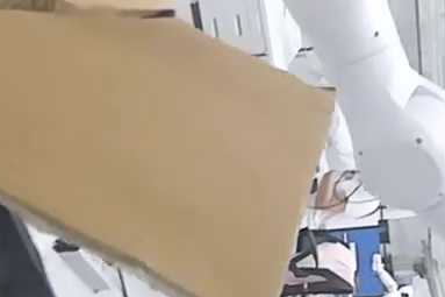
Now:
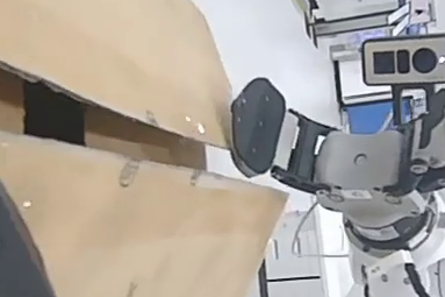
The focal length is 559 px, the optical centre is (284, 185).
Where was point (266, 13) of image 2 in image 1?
out of view
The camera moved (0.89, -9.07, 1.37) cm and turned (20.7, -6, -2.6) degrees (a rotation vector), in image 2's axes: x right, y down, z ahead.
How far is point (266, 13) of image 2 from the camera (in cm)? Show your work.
Match in image 1: out of view, so can't triangulate
Depth by eye ≈ 409.9 cm
